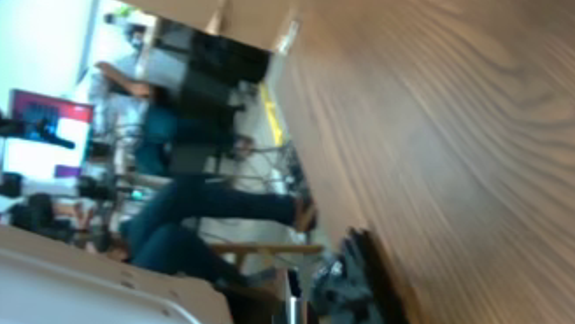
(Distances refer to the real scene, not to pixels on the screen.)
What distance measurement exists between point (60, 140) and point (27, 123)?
9.03 inches

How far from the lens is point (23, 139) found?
350.1 cm

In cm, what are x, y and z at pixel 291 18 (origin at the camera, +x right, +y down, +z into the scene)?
(0.8, -20.4, 83.3)

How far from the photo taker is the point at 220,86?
130.17 inches

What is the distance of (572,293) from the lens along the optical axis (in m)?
0.306

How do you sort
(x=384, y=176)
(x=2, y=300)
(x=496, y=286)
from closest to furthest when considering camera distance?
(x=2, y=300), (x=496, y=286), (x=384, y=176)

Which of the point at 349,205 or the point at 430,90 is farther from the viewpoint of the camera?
the point at 349,205

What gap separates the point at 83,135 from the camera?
3.513m

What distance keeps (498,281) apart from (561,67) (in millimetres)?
141

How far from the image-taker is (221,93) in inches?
130.34

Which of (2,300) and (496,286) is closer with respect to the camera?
(2,300)

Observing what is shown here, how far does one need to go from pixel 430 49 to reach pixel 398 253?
176mm

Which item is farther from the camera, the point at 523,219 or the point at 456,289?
the point at 456,289

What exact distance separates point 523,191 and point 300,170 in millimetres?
359

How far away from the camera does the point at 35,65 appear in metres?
3.659

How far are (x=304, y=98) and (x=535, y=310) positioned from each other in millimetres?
454

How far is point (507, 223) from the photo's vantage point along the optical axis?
1.193ft

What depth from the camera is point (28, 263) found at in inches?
11.00

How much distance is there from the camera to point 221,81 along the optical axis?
3303 mm

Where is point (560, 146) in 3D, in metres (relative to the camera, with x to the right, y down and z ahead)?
(0.166, -0.010, 0.340)

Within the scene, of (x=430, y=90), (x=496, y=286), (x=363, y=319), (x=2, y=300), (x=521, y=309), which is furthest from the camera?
(x=430, y=90)

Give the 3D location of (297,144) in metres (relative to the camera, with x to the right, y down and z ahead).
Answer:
(0.013, -0.021, 0.721)

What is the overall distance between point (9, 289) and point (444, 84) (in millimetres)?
347
